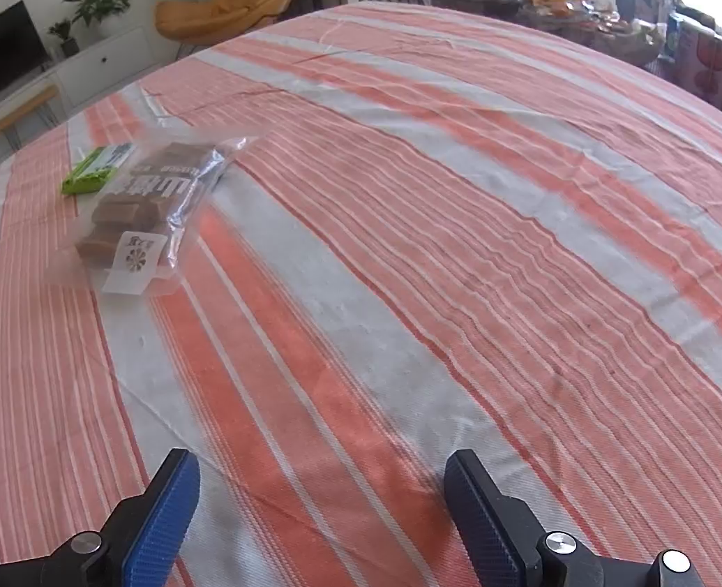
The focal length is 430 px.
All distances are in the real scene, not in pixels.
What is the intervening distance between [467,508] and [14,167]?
56.9cm

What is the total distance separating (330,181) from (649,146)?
0.717 feet

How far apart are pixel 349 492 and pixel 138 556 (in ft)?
0.225

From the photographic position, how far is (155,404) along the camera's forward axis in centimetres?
14.7

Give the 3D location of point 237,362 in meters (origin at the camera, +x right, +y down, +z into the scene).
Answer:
(-0.046, 0.026, 0.156)

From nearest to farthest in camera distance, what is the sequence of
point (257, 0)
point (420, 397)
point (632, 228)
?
1. point (420, 397)
2. point (632, 228)
3. point (257, 0)

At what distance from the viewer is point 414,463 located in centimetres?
12.3

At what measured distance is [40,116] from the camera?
6.186 feet

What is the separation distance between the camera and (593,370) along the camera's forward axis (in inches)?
5.35

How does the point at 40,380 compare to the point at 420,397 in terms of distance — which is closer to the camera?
the point at 420,397

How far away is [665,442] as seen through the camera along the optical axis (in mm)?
114

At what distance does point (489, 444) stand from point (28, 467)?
18.2 cm

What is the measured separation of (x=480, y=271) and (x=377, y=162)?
0.322ft

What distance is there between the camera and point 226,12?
164.2 cm

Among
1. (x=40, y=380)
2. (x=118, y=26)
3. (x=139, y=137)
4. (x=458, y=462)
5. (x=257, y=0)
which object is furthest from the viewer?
(x=118, y=26)

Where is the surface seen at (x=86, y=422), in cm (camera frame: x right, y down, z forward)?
(-11.1, 5.0, 14.4)

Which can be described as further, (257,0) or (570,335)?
(257,0)

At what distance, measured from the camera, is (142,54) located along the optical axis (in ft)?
6.930

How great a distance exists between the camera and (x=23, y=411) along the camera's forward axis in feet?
0.493

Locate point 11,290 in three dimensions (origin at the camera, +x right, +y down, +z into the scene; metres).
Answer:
(-0.227, -0.009, 0.215)

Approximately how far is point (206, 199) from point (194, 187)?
0.036 ft

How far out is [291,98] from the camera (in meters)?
0.320

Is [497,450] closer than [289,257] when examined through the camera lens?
Yes
